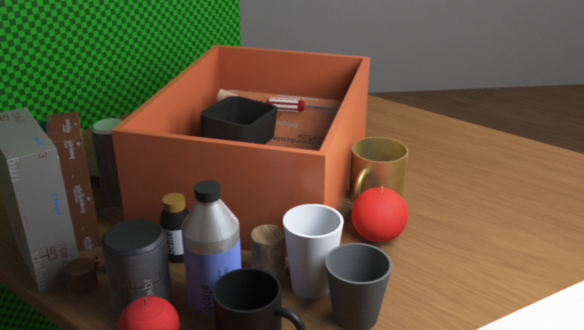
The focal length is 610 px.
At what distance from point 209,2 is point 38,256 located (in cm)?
88.2

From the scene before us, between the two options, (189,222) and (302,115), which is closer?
(189,222)

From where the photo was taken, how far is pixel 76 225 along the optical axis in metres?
0.857

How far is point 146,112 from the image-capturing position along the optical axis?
0.911 meters

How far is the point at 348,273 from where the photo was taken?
0.765 m

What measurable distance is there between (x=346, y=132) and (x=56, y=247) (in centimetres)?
43.9

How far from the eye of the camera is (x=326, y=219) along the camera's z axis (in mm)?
794

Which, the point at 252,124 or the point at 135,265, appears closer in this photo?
the point at 135,265

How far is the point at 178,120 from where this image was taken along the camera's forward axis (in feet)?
3.369

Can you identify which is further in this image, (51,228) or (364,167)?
(364,167)

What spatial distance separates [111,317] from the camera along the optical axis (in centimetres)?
75.8

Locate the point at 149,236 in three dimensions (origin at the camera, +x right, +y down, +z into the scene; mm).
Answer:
(-169, 84, 722)

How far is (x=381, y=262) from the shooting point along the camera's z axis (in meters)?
0.740

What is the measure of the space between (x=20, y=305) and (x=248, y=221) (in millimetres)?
734

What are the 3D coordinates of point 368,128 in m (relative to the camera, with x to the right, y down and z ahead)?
(0.155, -0.075, 1.245)

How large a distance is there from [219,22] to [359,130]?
0.606 m

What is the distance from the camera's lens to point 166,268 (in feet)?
2.433
